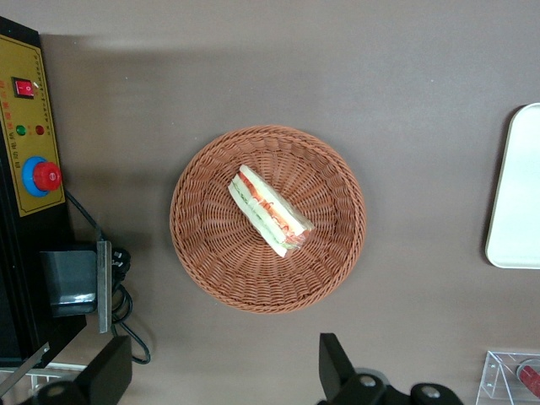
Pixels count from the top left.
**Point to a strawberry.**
I'd need a view that shows the strawberry, and this one doesn't.

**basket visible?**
Yes

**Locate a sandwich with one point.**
(268,209)

